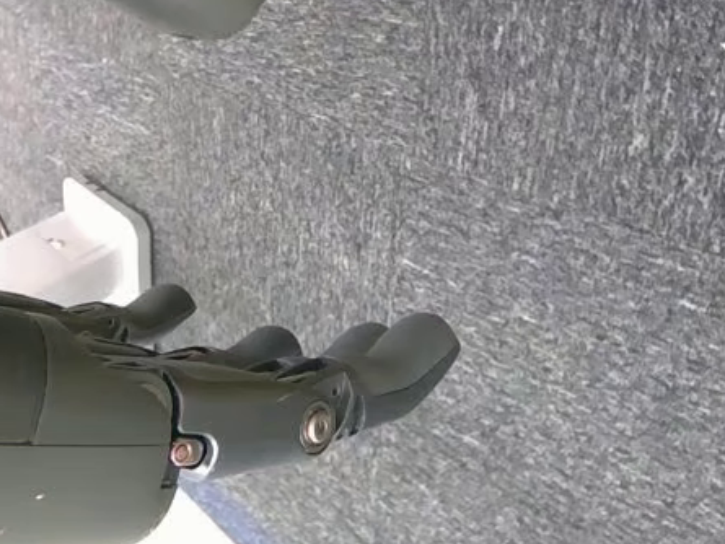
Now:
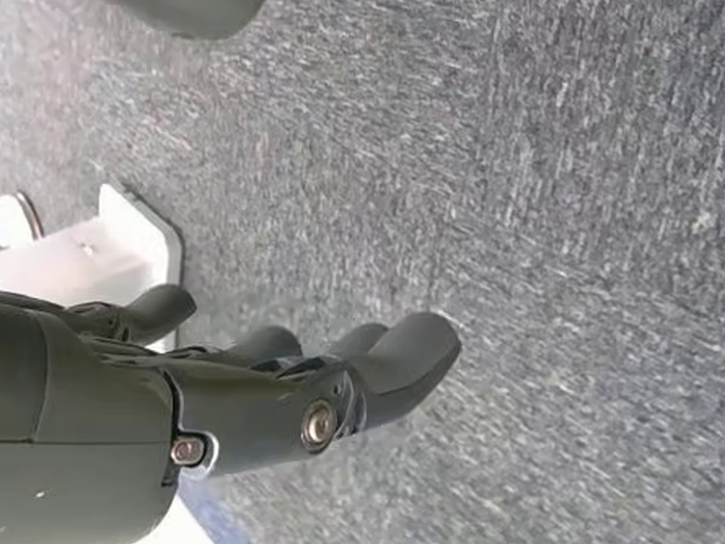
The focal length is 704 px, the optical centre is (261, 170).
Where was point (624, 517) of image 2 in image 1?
[593, 431]
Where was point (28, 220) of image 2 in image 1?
out of view
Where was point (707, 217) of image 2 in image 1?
[641, 138]
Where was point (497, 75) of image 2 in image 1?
[436, 26]
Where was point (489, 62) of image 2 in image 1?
[428, 14]
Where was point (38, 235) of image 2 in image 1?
[4, 236]
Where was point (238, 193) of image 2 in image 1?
[200, 170]
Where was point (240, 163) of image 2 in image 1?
[198, 141]
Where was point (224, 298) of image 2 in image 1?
[196, 277]
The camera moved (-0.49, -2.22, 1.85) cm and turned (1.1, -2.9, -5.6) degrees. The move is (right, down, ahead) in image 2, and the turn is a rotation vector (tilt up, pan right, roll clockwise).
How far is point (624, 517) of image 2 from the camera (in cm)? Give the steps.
In image 1: (593, 431)
Lens distortion: small
Corrected for the turn = (593, 431) rotated by (-1.1, 2.9, 5.6) degrees = (611, 487)
Disparity in y = 487 - 517 = -30 px
Pixels from centre = 487 - 170 = 317 px
Depth = (focal length · move down - pixels from centre · move ahead) / disparity = (704 · (-2.22) - 317 · 1.85) / (-30) = (-1562.88 - 586.45) / (-30) = -2149.33 / (-30) = 71.6 cm
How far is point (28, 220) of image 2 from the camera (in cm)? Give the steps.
In image 1: out of view, so can't triangulate
Depth ≈ 216.2 cm
